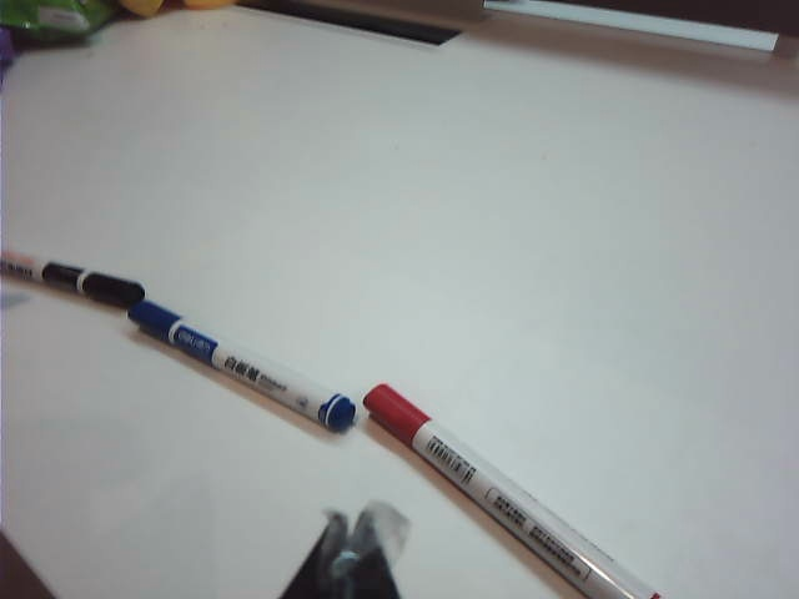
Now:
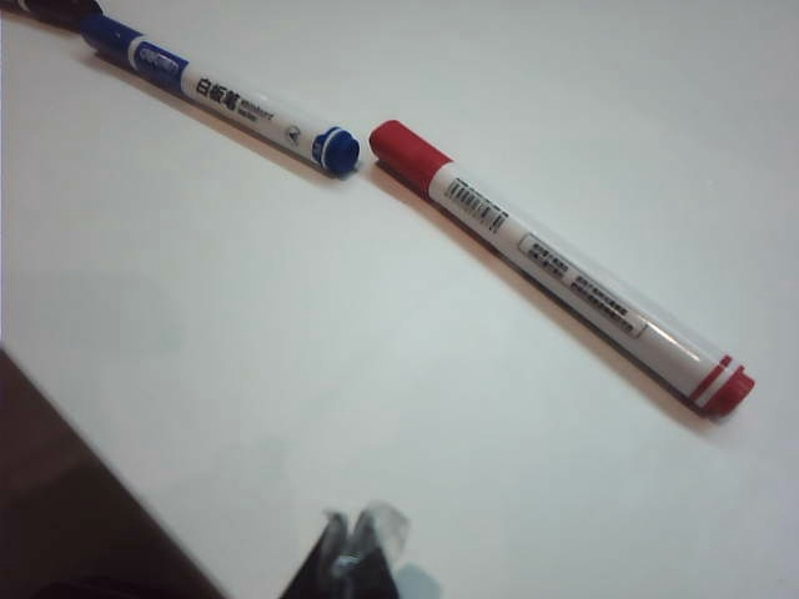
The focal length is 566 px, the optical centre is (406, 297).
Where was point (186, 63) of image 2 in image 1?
[216, 344]
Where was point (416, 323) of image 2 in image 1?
[409, 573]
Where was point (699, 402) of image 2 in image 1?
out of view
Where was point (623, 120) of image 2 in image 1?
[565, 359]
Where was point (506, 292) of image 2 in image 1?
[480, 536]
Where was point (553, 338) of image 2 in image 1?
[521, 579]
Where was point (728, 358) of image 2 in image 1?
[657, 596]
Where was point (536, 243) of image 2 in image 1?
[499, 497]
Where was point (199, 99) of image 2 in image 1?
[225, 370]
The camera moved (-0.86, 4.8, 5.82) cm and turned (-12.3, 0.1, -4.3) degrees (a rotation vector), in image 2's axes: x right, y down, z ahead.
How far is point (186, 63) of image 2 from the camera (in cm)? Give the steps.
In image 1: (216, 344)
Lens distortion: small
With the camera's turn undone = (216, 344) rotated by (12.3, -0.1, 4.3) degrees = (215, 207)
Shift in y = 207 − 63 = 144 px
Pixels from centre = 207 − 297 = -90 px
Depth = (focal length × move down − pixels from centre × move ahead) ÷ shift = (566 × 4.8 − (-90) × 5.82) ÷ 144 = (2716.8 − (-523.8)) ÷ 144 = 3240.6 ÷ 144 = 22.5 cm
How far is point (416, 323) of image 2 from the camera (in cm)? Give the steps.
In image 1: (409, 573)
Lens distortion: small
With the camera's turn undone = (409, 573) rotated by (12.3, -0.1, 4.3) degrees = (393, 434)
Shift in y = 434 − 323 = 111 px
Pixels from centre = 434 − 297 = 137 px
Depth = (focal length × move down − pixels from centre × move ahead) ÷ shift = (566 × 4.8 − 137 × 5.82) ÷ 111 = (2716.8 − 797.34) ÷ 111 = 1919.46 ÷ 111 = 17.3 cm
